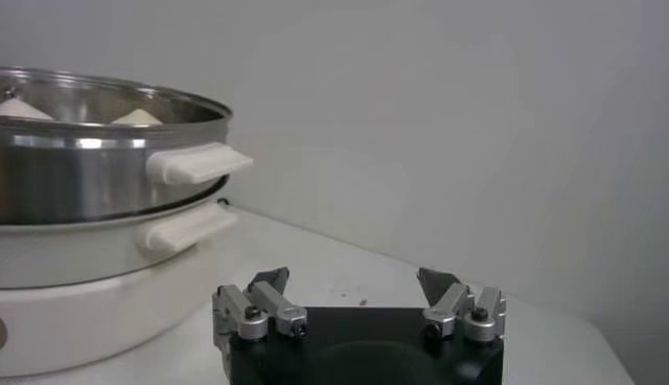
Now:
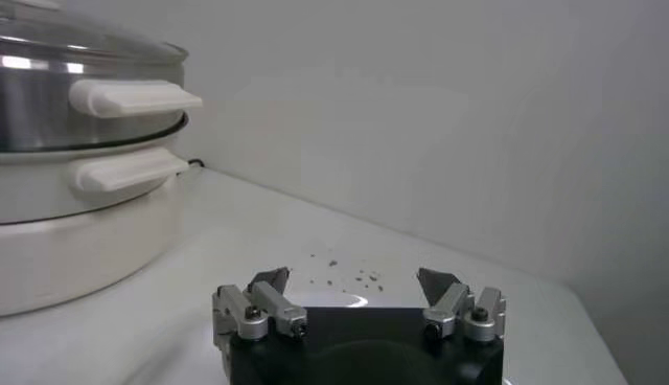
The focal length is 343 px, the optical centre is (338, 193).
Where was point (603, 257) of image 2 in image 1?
[623, 292]
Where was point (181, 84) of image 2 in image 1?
[227, 142]
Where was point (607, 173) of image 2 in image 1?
[623, 211]
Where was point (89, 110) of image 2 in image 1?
[162, 180]
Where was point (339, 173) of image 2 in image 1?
[362, 210]
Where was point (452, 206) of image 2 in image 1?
[473, 242]
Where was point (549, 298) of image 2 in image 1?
[572, 333]
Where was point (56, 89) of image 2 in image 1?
[131, 163]
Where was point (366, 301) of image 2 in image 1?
hidden
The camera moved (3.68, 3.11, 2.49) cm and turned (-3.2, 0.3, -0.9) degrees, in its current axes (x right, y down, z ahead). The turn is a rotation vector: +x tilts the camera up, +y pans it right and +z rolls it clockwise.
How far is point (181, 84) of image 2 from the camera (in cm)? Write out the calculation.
Match in image 1: (227, 142)
Lens distortion: small
With the camera's turn undone = (227, 142) rotated by (3.2, -0.3, 0.9) degrees = (225, 120)
Shift in x = 225 - 181 = 44 px
Pixels from centre = 225 - 338 = -113 px
Depth = (focal length * move right - pixels from centre * move ahead) / shift = (343 * 3.68 - (-113) * 2.49) / 44 = (1262.24 - (-281.37)) / 44 = 1543.61 / 44 = 35.1 cm
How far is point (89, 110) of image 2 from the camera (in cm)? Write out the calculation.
Match in image 1: (162, 180)
Lens distortion: small
With the camera's turn undone = (162, 180) rotated by (3.2, -0.3, 0.9) degrees = (159, 158)
Shift in x = 159 - 89 = 70 px
Pixels from centre = 159 - 338 = -179 px
Depth = (focal length * move right - pixels from centre * move ahead) / shift = (343 * 3.68 - (-179) * 2.49) / 70 = (1262.24 - (-445.71)) / 70 = 1707.95 / 70 = 24.4 cm
